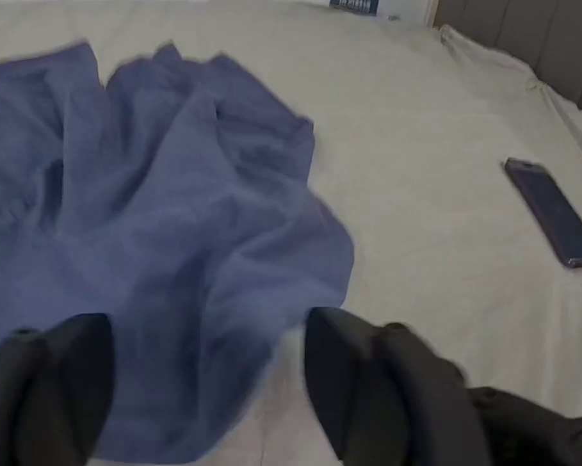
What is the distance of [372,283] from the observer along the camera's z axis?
0.794ft

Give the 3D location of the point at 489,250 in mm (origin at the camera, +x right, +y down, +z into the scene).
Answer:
(171, 22, 292)

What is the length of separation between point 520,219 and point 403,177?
0.455 ft

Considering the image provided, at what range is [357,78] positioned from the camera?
1.627 feet

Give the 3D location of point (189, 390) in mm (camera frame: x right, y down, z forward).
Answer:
(-47, 81, 170)

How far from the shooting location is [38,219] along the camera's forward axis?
0.654ft

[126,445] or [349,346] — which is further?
[126,445]

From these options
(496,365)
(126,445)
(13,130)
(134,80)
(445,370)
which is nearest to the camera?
(445,370)

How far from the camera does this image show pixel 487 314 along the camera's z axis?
24.3 cm

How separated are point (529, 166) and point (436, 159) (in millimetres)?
161

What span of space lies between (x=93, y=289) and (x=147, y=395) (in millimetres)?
69

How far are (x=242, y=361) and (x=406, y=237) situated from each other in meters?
0.162

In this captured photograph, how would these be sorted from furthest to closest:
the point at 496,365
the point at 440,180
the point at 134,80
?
1. the point at 440,180
2. the point at 134,80
3. the point at 496,365

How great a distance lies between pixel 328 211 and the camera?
275 millimetres

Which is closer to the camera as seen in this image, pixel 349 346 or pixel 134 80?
pixel 349 346

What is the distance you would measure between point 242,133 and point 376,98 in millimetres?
223

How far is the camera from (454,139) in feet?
1.375

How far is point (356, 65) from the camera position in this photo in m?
0.540

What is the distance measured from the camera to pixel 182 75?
34.8cm

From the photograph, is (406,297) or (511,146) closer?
(406,297)

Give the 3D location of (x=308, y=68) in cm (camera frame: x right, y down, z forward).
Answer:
(3.2, -23.2, 48.7)

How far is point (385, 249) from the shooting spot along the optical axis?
26.6 centimetres

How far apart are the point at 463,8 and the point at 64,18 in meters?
1.073
